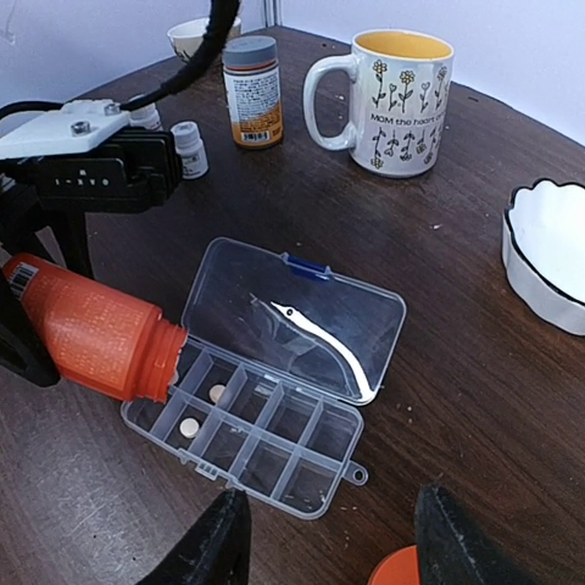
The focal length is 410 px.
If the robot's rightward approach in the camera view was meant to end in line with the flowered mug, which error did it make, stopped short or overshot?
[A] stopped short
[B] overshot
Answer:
A
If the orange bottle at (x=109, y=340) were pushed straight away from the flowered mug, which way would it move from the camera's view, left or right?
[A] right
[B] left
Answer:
B
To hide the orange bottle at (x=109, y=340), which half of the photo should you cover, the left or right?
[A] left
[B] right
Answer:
A
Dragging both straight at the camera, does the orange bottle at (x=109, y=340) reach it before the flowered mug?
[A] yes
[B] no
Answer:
A
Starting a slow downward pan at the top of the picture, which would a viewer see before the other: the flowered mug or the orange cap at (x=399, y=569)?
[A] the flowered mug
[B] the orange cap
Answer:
A
